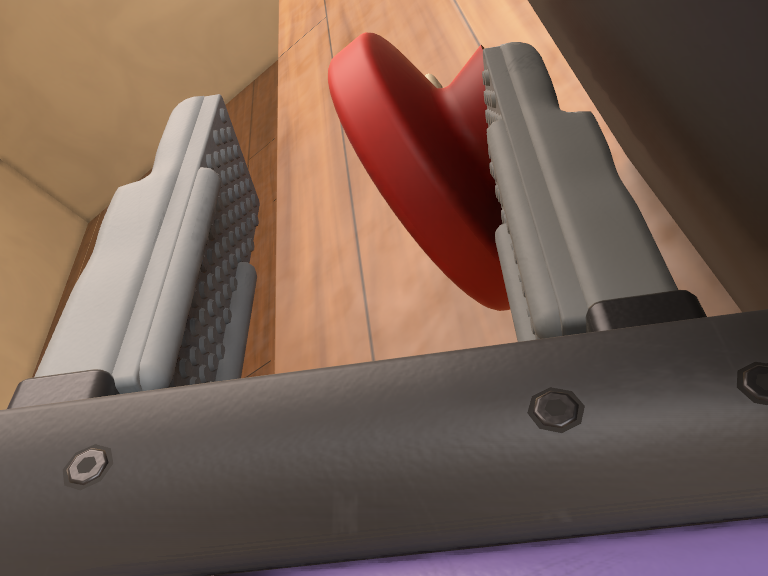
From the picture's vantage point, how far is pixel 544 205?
99 mm

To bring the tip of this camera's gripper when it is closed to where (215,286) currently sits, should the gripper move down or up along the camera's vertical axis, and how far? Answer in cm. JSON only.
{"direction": "down", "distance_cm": 3.3}

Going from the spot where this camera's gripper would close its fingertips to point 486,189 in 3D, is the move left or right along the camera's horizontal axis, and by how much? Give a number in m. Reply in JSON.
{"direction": "right", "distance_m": 0.030}

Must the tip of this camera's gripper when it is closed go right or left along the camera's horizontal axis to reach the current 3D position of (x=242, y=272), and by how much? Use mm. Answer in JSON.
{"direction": "left", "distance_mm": 23}

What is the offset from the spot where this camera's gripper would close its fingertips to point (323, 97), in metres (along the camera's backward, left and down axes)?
(-0.558, 0.056, -0.157)

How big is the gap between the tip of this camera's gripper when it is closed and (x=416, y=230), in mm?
26

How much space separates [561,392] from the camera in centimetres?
6.3

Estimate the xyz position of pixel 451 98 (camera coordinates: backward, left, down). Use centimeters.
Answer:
(-18.0, -1.7, -4.8)

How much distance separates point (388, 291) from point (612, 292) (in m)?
0.36

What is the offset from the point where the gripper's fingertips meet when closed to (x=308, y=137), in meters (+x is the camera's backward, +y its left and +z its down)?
(-0.523, 0.067, -0.109)

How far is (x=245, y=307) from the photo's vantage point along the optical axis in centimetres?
13.0

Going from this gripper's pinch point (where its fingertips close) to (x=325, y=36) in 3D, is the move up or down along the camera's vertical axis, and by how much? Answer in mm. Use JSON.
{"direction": "up", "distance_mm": 255}

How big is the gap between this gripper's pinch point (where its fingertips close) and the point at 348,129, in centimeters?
1.4

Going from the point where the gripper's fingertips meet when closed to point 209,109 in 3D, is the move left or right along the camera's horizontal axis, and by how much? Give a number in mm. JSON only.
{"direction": "left", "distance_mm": 29}

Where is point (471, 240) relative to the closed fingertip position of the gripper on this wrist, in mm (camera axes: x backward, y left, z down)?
(-11, -24, 22)

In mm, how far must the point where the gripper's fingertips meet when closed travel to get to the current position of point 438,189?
21

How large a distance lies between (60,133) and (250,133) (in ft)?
3.67

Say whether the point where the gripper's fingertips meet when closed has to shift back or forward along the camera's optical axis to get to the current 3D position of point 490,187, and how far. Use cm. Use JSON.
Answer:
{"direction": "forward", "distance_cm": 2.7}

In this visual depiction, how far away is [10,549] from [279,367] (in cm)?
41.6

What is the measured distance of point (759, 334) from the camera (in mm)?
64
